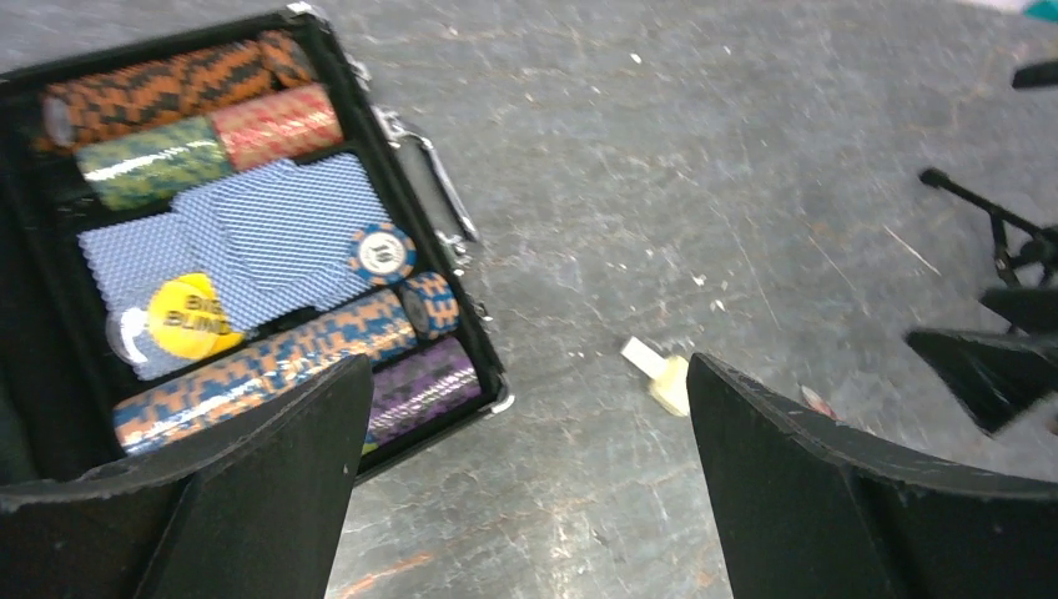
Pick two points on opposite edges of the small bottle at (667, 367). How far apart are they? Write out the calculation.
Real size ≈ 3.0 cm
Edges: (649, 386), (679, 356)
Size in pixels = √((679 - 649)² + (386 - 356)²) = 42 px
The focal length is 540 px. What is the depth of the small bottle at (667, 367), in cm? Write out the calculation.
Distance from the camera = focal length · real size / size in pixels = 540 · 3.0 / 42 = 38.6 cm
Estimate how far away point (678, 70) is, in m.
0.47
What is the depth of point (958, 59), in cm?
58.5
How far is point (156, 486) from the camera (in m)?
0.07
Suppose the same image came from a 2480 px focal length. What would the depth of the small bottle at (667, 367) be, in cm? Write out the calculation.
Distance from the camera = focal length · real size / size in pixels = 2480 · 3.0 / 42 = 177.1 cm
